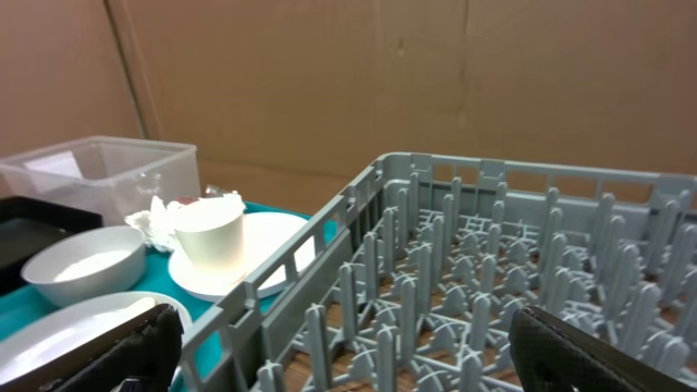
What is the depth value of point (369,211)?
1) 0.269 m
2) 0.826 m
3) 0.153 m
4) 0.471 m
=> 4
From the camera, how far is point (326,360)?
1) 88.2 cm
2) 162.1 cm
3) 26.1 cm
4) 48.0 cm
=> 3
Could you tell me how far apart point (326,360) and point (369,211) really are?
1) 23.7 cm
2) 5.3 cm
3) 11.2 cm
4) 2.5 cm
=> 1
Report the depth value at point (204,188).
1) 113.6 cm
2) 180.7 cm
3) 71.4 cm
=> 3
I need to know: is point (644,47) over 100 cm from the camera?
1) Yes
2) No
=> 2
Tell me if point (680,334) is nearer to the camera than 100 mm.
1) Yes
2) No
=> 2
